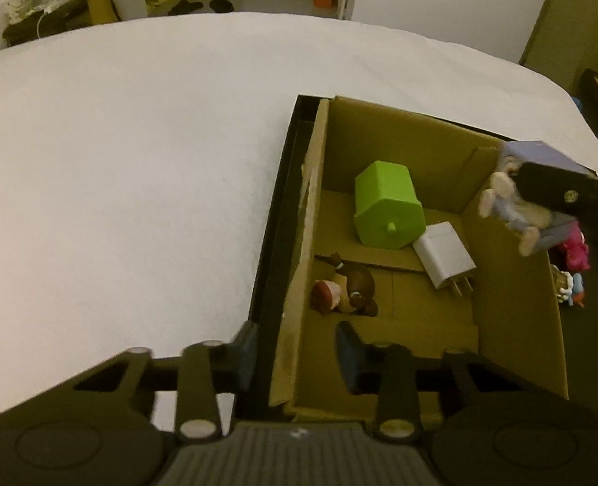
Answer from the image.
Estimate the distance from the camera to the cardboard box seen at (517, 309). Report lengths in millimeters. 181 mm
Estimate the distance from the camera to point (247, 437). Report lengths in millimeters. 56 mm
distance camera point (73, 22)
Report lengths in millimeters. 866 mm
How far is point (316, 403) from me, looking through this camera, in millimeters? 185 mm
